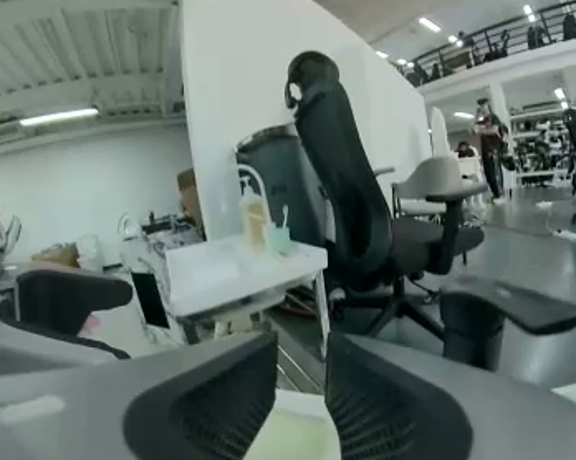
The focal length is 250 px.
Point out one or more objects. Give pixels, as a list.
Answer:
- dish (283, 457)

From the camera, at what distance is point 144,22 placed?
1.859 meters

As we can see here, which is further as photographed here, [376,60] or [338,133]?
[376,60]

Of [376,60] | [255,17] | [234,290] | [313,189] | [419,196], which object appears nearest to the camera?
[234,290]

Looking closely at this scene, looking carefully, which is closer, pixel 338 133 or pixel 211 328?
pixel 338 133

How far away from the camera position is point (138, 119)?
12.990 feet

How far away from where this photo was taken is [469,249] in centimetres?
80.6

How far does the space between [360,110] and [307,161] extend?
3.891 feet

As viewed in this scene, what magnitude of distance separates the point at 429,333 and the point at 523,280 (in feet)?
2.683

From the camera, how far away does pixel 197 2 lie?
4.103 feet

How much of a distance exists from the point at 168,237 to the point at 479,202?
12.739ft

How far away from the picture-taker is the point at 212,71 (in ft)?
4.648

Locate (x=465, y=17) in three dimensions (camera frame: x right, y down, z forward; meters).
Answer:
(4.678, -5.588, 4.292)

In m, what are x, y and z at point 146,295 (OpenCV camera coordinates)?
(-1.016, 0.480, 1.665)

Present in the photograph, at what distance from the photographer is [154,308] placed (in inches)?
65.58

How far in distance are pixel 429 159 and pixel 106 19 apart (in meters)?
3.092

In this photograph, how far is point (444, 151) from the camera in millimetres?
3177

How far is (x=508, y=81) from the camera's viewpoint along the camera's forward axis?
3.582 m
